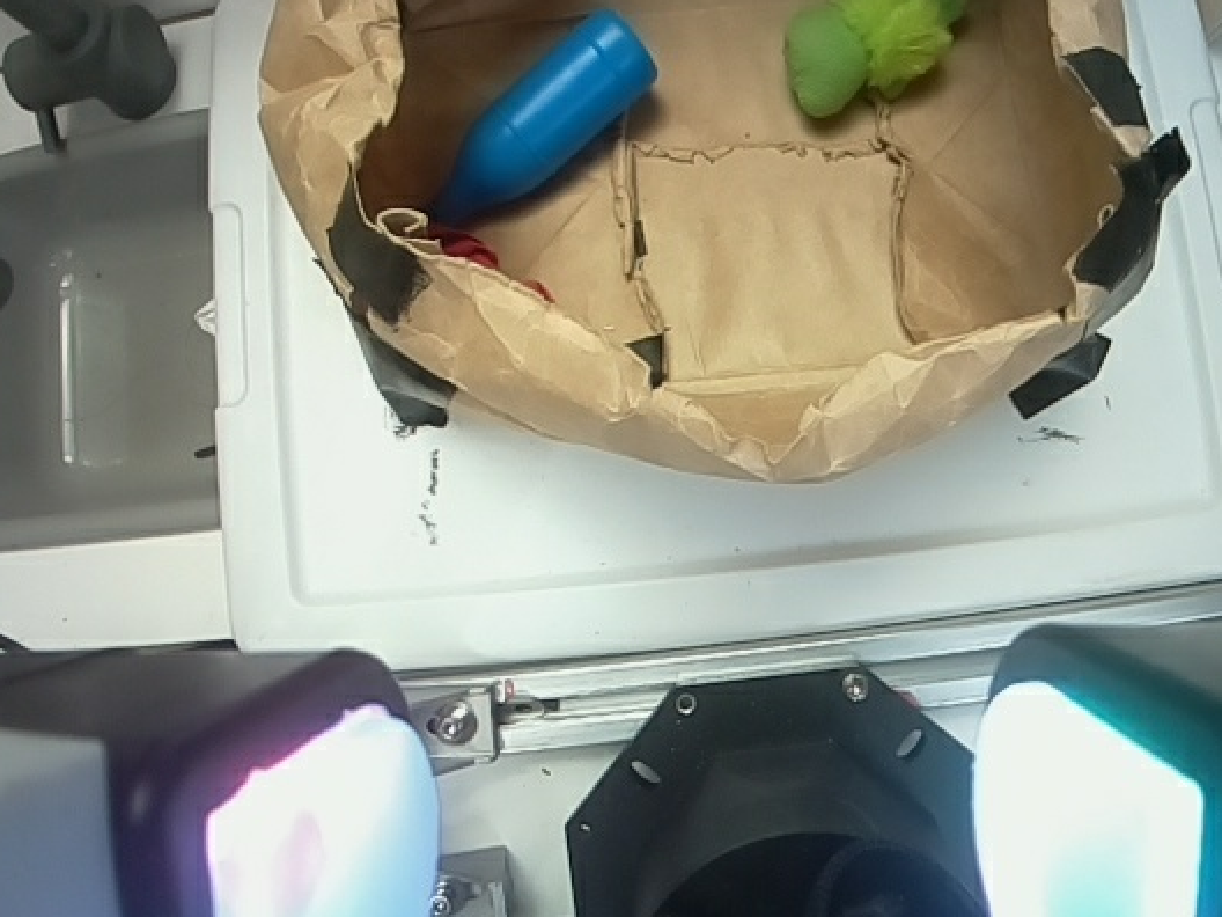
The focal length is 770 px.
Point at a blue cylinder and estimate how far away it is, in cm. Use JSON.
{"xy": [547, 103], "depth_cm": 27.0}
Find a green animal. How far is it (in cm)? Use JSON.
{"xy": [871, 35], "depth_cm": 26.9}
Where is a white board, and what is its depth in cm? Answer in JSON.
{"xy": [739, 522], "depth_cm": 28.1}
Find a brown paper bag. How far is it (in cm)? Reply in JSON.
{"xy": [762, 360], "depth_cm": 28.6}
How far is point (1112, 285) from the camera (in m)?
0.168
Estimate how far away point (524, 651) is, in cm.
27.8
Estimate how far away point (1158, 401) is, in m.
0.283
